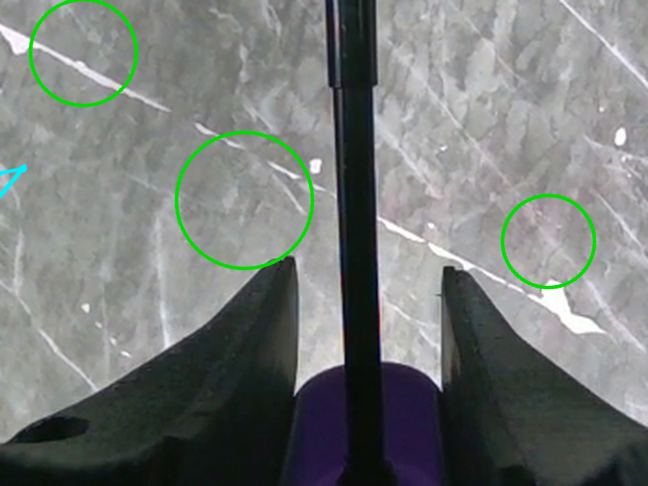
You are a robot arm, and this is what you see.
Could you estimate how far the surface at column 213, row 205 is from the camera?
39.0 cm

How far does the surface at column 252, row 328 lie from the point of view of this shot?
11.0 cm

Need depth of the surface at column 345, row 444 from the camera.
12.3 cm

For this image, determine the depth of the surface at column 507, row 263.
36.5 cm

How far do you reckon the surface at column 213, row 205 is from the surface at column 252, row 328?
28.4 cm

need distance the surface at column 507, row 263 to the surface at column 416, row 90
9.2 cm

